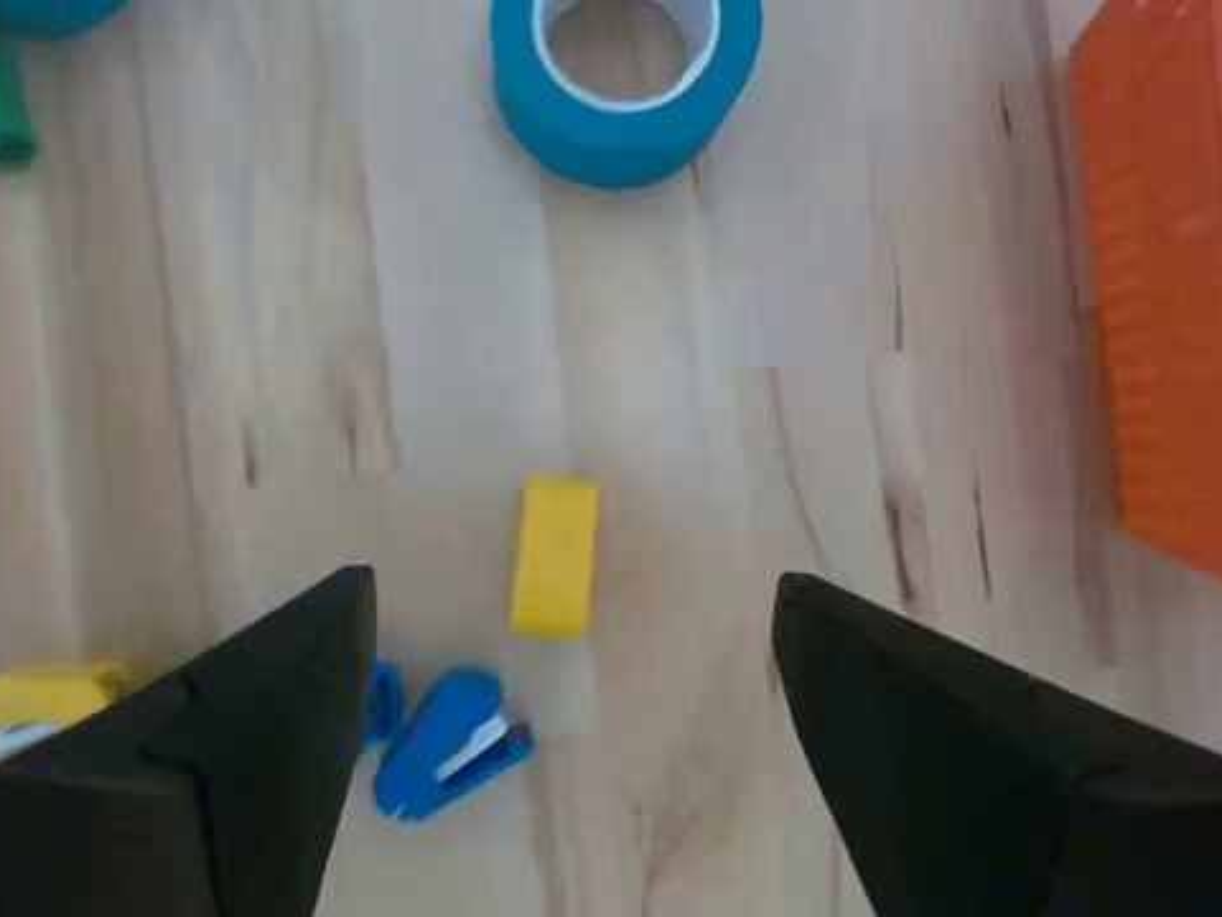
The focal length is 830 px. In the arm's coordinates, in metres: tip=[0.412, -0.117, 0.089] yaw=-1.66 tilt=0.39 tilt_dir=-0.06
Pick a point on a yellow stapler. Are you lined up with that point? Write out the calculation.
Yellow stapler: pixel (553, 554)
Where the gripper would land: (550, 552)
Error right in the picture: about 0.001 m
Error up in the picture: about 0.000 m
Picture right, in the arm's axes = (cos(yaw), sin(yaw)) = (cos(-1.66), sin(-1.66)) = (-0.089, -0.996)
Picture up, in the arm's axes = (-sin(yaw), cos(yaw)) = (0.996, -0.089)
Move = error right * picture right + error up * picture up = 0.001 * (-0.089, -0.996) + 0.000 * (0.996, -0.089) = (0.000, -0.001) m
Goal = tip + move = (0.412, -0.117) + (0.000, -0.001) = (0.412, -0.118) m
Distance to move = sqrt(0.000^2 + (-0.001)^2) = 0.001 m
Lined up (within 0.02 m)? 0.001 < 0.02, so yes
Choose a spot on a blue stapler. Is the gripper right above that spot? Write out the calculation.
Blue stapler: pixel (446, 742)
Where the gripper would land: (550, 552)
Error right in the picture: about -0.024 m
Error up in the picture: about -0.044 m
Picture right, in the arm's axes = (cos(yaw), sin(yaw)) = (cos(-1.66), sin(-1.66)) = (-0.089, -0.996)
Picture up, in the arm's axes = (-sin(yaw), cos(yaw)) = (0.996, -0.089)
Move = error right * picture right + error up * picture up = -0.024 * (-0.089, -0.996) + (-0.044) * (0.996, -0.089) = (-0.042, 0.028) m
Goal = tip + move = (0.412, -0.117) + (-0.042, 0.028) = (0.370, -0.089) m
Distance to move = sqrt((-0.042)^2 + 0.028^2) = 0.050 m
Lined up (within 0.02 m)? 0.050 >= 0.02, so no
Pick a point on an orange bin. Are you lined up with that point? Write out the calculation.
Orange bin: pixel (1213, 304)
Where the gripper would land: (550, 552)
Error right in the picture: about 0.130 m
Error up in the picture: about 0.052 m
Picture right, in the arm's axes = (cos(yaw), sin(yaw)) = (cos(-1.66), sin(-1.66)) = (-0.089, -0.996)
Picture up, in the arm's axes = (-sin(yaw), cos(yaw)) = (0.996, -0.089)
Move = error right * picture right + error up * picture up = 0.130 * (-0.089, -0.996) + 0.052 * (0.996, -0.089) = (0.040, -0.134) m
Goal = tip + move = (0.412, -0.117) + (0.040, -0.134) = (0.452, -0.251) m
Distance to move = sqrt(0.040^2 + (-0.134)^2) = 0.140 m
Lined up (within 0.02 m)? 0.140 >= 0.02, so no
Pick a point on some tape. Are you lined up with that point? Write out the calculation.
Tape: pixel (625, 75)
Where the gripper would land: (550, 552)
Error right in the picture: about 0.019 m
Error up in the picture: about 0.119 m
Picture right, in the arm's axes = (cos(yaw), sin(yaw)) = (cos(-1.66), sin(-1.66)) = (-0.089, -0.996)
Picture up, in the arm's axes = (-sin(yaw), cos(yaw)) = (0.996, -0.089)
Move = error right * picture right + error up * picture up = 0.019 * (-0.089, -0.996) + 0.119 * (0.996, -0.089) = (0.117, -0.030) m
Goal = tip + move = (0.412, -0.117) + (0.117, -0.030) = (0.529, -0.147) m
Distance to move = sqrt(0.117^2 + (-0.030)^2) = 0.121 m
Lined up (within 0.02 m)? 0.121 >= 0.02, so no
